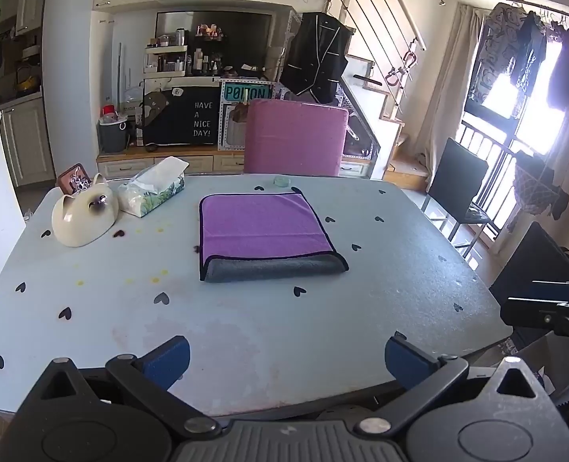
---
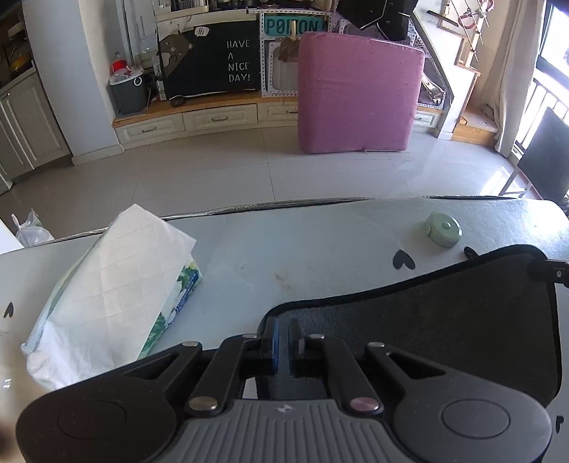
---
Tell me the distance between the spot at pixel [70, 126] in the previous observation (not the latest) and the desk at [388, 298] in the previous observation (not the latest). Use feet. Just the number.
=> 8.0
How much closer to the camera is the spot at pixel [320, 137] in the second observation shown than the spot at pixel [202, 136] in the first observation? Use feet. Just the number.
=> 2.3
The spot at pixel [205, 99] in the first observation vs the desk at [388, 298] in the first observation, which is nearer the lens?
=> desk at [388, 298] in the first observation
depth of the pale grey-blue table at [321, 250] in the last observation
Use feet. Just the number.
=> 0.9
